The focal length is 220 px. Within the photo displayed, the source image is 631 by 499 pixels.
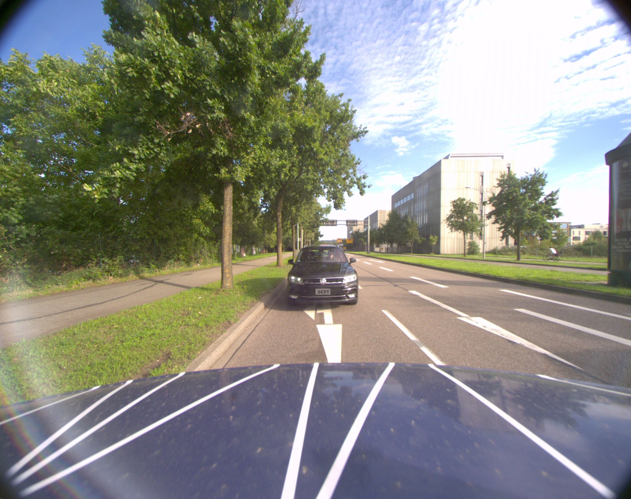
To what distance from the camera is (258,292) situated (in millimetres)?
7585

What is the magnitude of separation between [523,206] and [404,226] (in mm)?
42469

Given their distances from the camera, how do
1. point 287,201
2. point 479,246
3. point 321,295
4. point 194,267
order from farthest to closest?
point 479,246
point 287,201
point 194,267
point 321,295

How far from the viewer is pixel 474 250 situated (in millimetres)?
49823

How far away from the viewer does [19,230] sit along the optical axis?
741cm

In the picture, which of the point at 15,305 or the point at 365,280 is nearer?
the point at 15,305

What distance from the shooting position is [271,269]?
1557cm

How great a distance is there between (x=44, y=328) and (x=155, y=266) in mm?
7091

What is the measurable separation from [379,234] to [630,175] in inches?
2760

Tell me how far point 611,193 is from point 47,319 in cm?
1601

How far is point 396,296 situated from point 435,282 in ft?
12.9

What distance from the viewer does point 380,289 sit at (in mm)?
8686

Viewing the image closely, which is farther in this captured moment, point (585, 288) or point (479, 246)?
point (479, 246)

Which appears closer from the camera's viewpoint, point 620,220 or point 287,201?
point 620,220

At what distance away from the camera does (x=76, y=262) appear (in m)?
7.34

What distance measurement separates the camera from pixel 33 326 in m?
4.47

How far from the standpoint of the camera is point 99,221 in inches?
411

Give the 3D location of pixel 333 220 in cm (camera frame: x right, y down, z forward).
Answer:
(336, -552, 4203)

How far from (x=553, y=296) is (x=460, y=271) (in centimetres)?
537

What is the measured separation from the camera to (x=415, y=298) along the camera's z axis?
23.3 feet

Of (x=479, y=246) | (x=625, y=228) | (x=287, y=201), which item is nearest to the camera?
(x=625, y=228)

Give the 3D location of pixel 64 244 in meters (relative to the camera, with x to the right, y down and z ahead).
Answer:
(-9.72, -0.18, 8.73)

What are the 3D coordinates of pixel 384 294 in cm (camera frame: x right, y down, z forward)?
(248, 158, 791)
